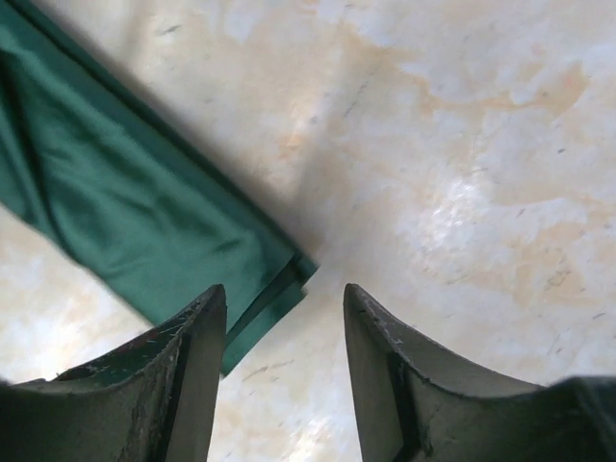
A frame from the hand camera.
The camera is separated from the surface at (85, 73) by 187 mm.
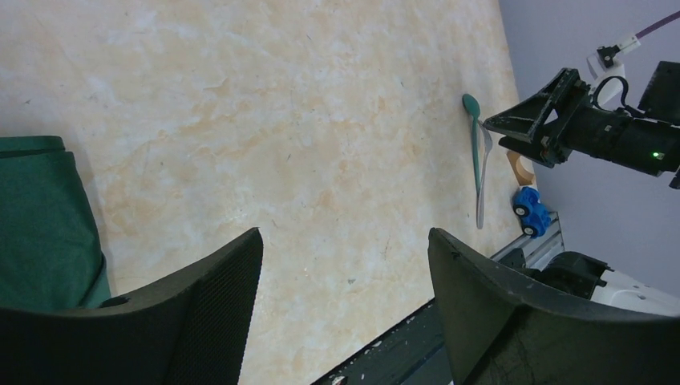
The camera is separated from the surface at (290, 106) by 369 mm.
